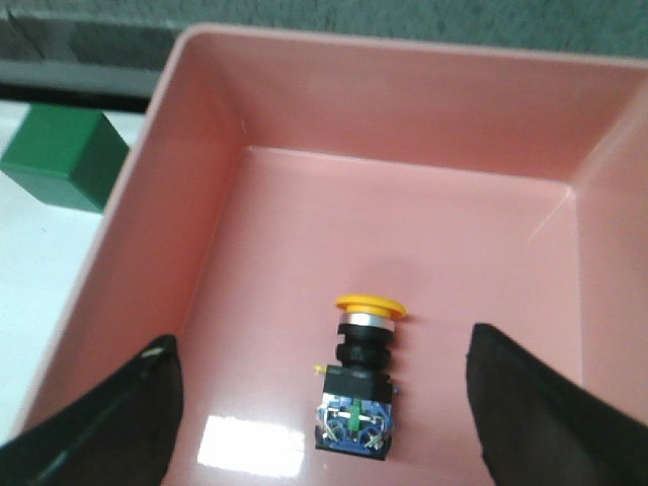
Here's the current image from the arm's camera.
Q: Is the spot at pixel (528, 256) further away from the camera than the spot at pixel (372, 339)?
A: Yes.
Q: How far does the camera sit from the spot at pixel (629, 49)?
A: About 24.5 cm.
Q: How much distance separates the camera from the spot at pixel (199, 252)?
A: About 29.4 cm.
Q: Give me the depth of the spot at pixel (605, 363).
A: About 24.2 cm.
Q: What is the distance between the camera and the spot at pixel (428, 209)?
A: About 31.1 cm.
